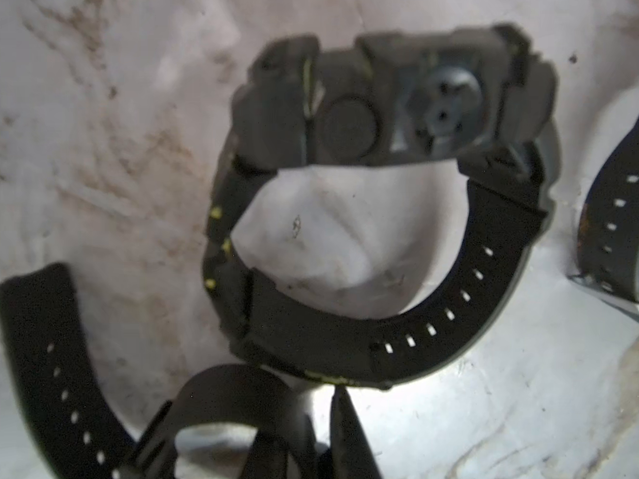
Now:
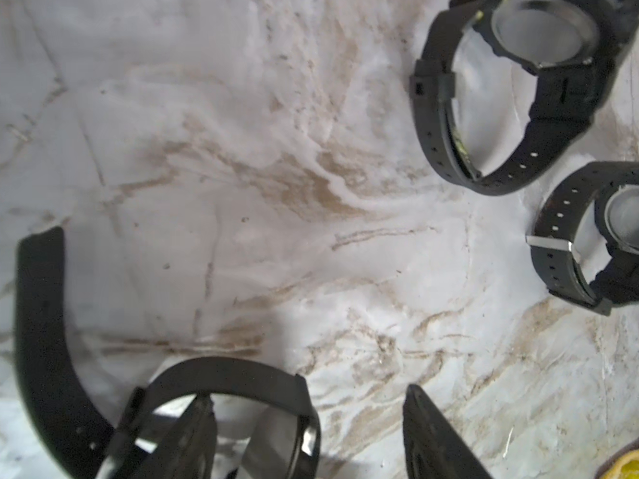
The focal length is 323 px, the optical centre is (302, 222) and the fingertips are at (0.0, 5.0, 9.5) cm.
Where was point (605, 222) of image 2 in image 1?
out of view
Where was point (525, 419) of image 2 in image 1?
out of view
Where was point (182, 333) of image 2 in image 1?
out of view
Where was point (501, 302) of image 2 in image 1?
[567, 377]
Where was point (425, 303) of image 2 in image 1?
[438, 456]
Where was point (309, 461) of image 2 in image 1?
out of view
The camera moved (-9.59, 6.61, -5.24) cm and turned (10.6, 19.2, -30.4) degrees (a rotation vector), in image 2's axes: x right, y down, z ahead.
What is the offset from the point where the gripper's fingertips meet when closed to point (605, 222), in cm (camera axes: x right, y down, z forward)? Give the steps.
Match in image 1: out of view, so can't triangulate
Depth: about 19.5 cm
Right of the camera = (x - centre x) * depth / focal length = (605 - 302) * 19.5 / 323 = 18.3 cm
Down from the camera = (y - centre y) * depth / focal length = (222 - 222) * 19.5 / 323 = 0.0 cm
Offset = (right, down, depth) - fingertips = (18.3, 0.0, 19.5) - (0.0, 5.0, 9.5) = (18.3, -5.0, 10.0) cm
Between the fingers? no
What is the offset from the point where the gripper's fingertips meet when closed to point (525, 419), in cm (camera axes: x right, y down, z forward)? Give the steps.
Match in image 1: out of view, so can't triangulate
Depth: about 19.8 cm
Right of the camera: about 13.7 cm
Down from the camera: about 11.3 cm
Offset = (right, down, depth) - fingertips = (13.7, 11.3, 19.8) - (0.0, 5.0, 9.5) = (13.7, 6.3, 10.3) cm
Between the fingers? no
